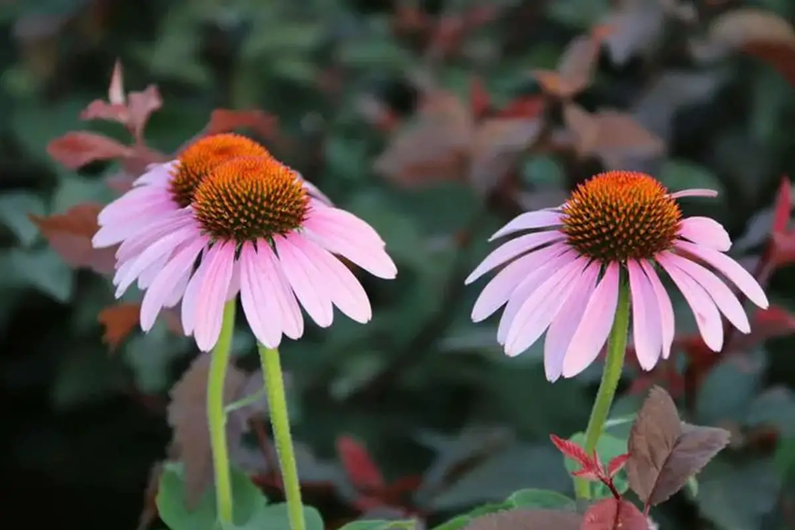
The overall length of the pink petal near column 568, row 321 works out to 3.5 cm.
The flower center disc near column 620, row 217 is approximately 3.5 cm in width.
The distance from the camera to the flower center disc near column 620, row 217 is 44.9 cm.
Seen from the camera, the pink petal near column 568, row 321 lies at a depth of 43.0 cm.
Measured from the camera, the green flower stem near column 607, row 381 is 44.0 cm away.
